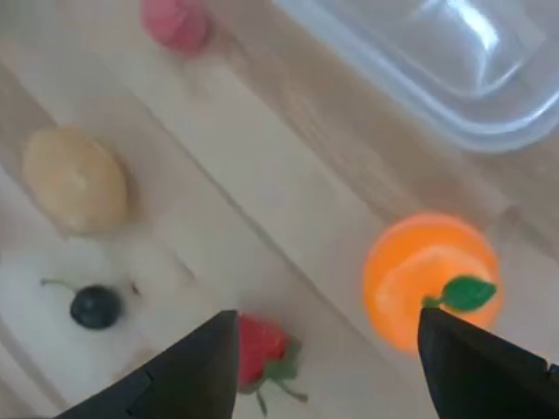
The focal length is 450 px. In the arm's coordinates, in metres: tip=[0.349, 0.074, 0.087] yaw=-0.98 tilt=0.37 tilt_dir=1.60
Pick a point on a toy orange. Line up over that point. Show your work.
Toy orange: pixel (430, 262)
Going straight down, the gripper lands at: (367, 274)
Offset right in the image ≈ 0.022 m
Offset up in the image ≈ 0.007 m
Image right, in the arm's axes = (cos(yaw), sin(yaw)) = (cos(-0.98), sin(-0.98)) = (0.557, -0.830)
Image up, in the arm's axes = (-sin(yaw), cos(yaw)) = (0.830, 0.557)
Move = offset right · image right + offset up · image up = 0.022 · (0.557, -0.830) + 0.007 · (0.830, 0.557) = (0.018, -0.014) m
New position = tip + move = (0.349, 0.074) + (0.018, -0.014) = (0.367, 0.060) m
Length of the move = √(0.018² + (-0.014)²) = 0.023 m
Lined up already (within 0.02 m)? 0.023 ≥ 0.02, so no
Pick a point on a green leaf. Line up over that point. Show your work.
Green leaf: pixel (470, 292)
Going straight down, the gripper lands at: (367, 274)
Offset right in the image ≈ 0.036 m
Offset up in the image ≈ -0.002 m
Image right, in the arm's axes = (cos(yaw), sin(yaw)) = (cos(-0.98), sin(-0.98)) = (0.557, -0.830)
Image up, in the arm's axes = (-sin(yaw), cos(yaw)) = (0.830, 0.557)
Move = offset right · image right + offset up · image up = 0.036 · (0.557, -0.830) + (-0.002) · (0.830, 0.557) = (0.018, -0.031) m
New position = tip + move = (0.349, 0.074) + (0.018, -0.031) = (0.367, 0.043) m
Length of the move = √(0.018² + (-0.031)²) = 0.036 m
Lined up already (within 0.02 m)? 0.036 ≥ 0.02, so no
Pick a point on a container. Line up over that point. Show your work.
Container: pixel (488, 66)
Going straight down, the gripper lands at: (367, 274)
Offset right in the image ≈ 0.040 m
Offset up in the image ≈ 0.080 m
Image right, in the arm's axes = (cos(yaw), sin(yaw)) = (cos(-0.98), sin(-0.98)) = (0.557, -0.830)
Image up, in the arm's axes = (-sin(yaw), cos(yaw)) = (0.830, 0.557)
Move = offset right · image right + offset up · image up = 0.040 · (0.557, -0.830) + 0.080 · (0.830, 0.557) = (0.089, 0.011) m
New position = tip + move = (0.349, 0.074) + (0.089, 0.011) = (0.438, 0.085) m
Length of the move = √(0.089² + 0.011²) = 0.090 m
Lined up already (within 0.02 m)? 0.090 ≥ 0.02, so no
